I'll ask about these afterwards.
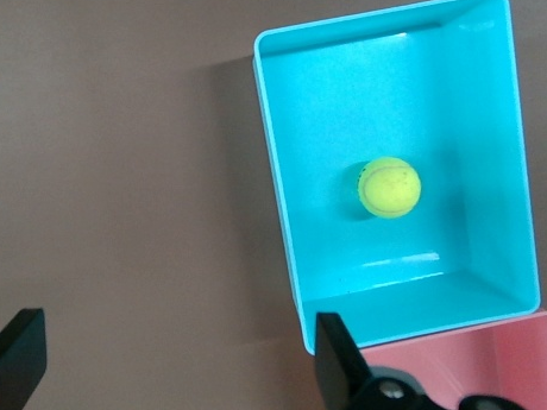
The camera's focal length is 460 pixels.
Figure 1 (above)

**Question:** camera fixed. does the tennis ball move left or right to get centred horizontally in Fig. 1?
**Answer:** Left

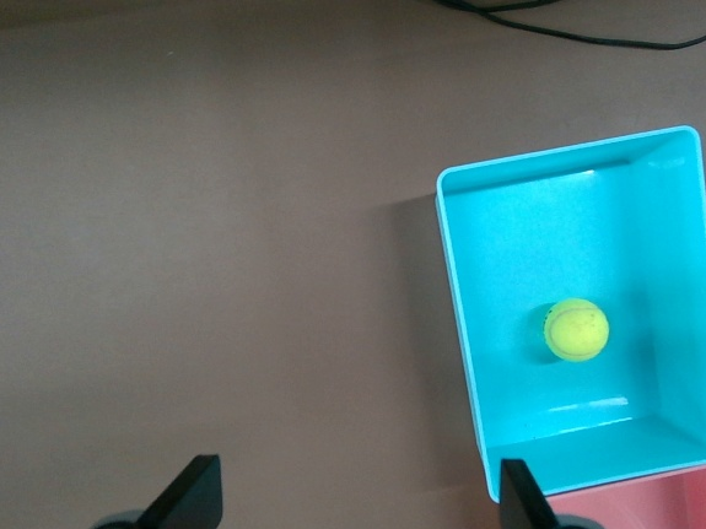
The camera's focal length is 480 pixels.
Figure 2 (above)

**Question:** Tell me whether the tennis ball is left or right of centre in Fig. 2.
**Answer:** Right

